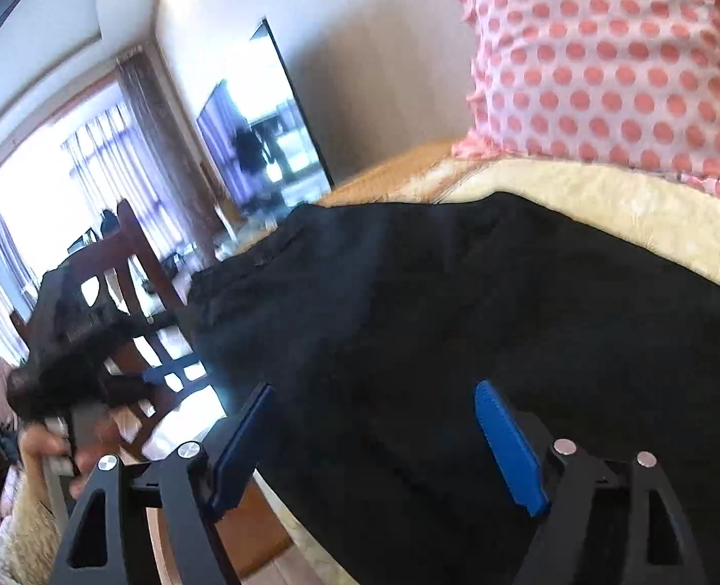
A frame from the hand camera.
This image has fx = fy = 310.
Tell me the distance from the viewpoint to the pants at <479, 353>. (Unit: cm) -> 14.5 cm
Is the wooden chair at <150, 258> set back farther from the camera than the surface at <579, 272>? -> yes
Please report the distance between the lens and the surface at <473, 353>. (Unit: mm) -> 147 mm
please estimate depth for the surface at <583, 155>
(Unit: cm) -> 29.0 cm
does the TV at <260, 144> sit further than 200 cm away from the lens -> no
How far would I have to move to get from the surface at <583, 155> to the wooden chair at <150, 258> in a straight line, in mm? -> 771 mm
